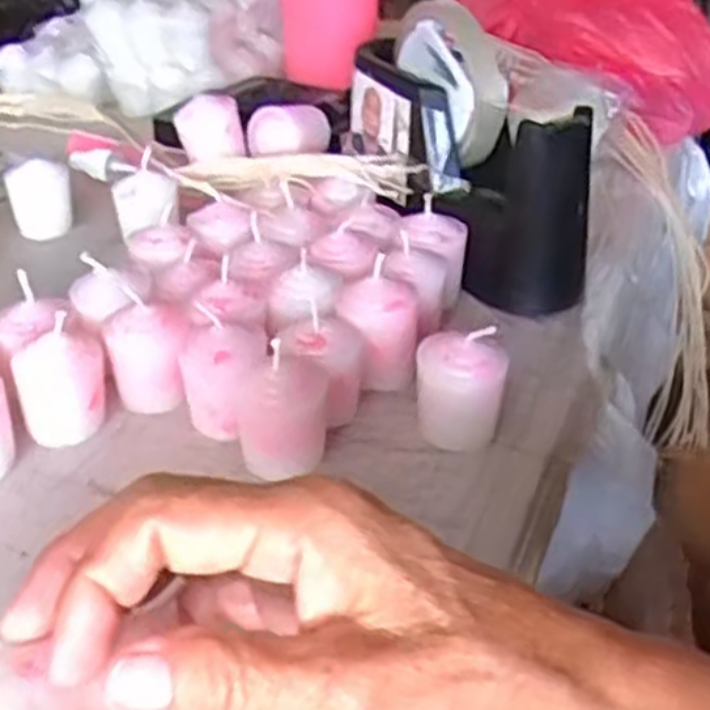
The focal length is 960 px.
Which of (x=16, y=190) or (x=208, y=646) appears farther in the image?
(x=16, y=190)

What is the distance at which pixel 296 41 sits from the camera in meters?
0.912

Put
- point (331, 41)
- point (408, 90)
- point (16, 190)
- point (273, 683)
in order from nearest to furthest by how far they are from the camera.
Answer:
point (273, 683)
point (408, 90)
point (16, 190)
point (331, 41)

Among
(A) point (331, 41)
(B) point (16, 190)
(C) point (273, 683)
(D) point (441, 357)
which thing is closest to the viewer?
(C) point (273, 683)

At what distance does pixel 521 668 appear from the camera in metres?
0.221

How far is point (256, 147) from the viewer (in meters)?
0.584

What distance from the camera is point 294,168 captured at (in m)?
0.550

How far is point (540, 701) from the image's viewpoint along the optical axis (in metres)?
0.224

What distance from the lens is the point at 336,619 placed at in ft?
0.743

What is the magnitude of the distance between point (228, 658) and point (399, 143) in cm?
38.5

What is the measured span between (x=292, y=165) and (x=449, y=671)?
0.383 meters

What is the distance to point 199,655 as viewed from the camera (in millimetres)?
215

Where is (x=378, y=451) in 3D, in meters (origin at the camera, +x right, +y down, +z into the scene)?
(0.010, 0.041, 0.415)

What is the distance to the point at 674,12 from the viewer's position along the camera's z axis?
69.3 centimetres

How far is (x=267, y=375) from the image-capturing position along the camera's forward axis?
0.384 meters

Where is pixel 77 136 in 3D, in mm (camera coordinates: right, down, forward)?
(-208, -164, 708)

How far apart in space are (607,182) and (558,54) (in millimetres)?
143

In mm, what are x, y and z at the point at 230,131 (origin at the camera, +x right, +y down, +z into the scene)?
(-75, -136, 574)

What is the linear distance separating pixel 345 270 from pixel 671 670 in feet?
0.868

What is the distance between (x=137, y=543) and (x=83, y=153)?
50.6cm

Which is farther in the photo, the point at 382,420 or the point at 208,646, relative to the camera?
the point at 382,420

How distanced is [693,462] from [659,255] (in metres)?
0.153
